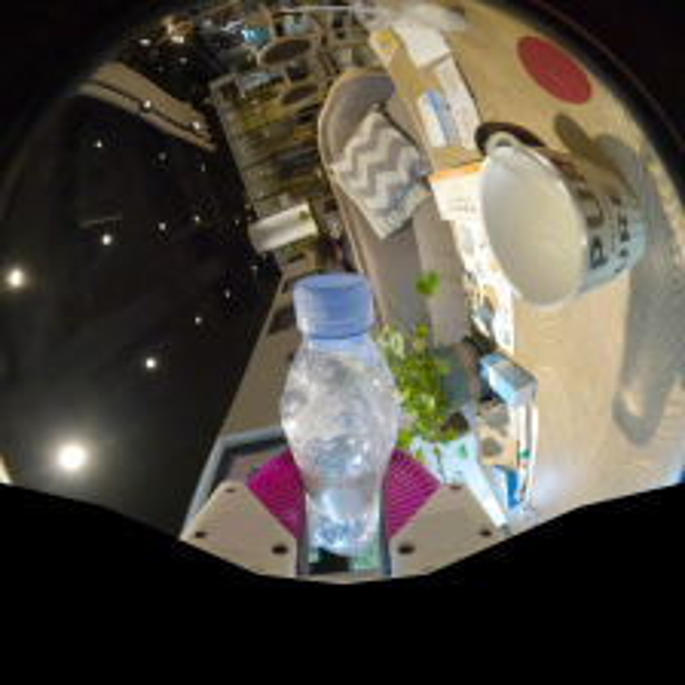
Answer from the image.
Prompt: Can you measure the large white mug at (x=555, y=221) to the small green plant at (x=423, y=383)? [feet] Format: JSON
Response: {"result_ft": 1.2}

Prompt: What's the distance to the patterned cushion at (x=377, y=160) from the camera position? [feet] Format: JSON
Response: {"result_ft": 3.0}

Prompt: Is it pixel (x=148, y=310) or the small green plant at (x=423, y=383) that's farther from the camera? Format: JSON
Response: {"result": "pixel (x=148, y=310)"}

Prompt: how much behind the large white mug at (x=555, y=221) is pixel (x=175, y=200)
[feet] Format: JSON
Response: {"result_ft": 9.8}

Prompt: Report the point-to-point distance between pixel (x=227, y=457) and pixel (x=533, y=194). [feet] Format: JSON
Response: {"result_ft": 7.9}

Prompt: Say the depth of pixel (x=227, y=386). [feet] Format: JSON
Response: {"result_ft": 9.4}

Prompt: I'd like to know the distance between pixel (x=438, y=292) and the patterned cushion at (x=377, y=160). [feet] Format: JSON
Response: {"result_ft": 2.3}

Prompt: depth of pixel (x=438, y=292)
[feet] Format: JSON
Response: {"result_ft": 4.1}

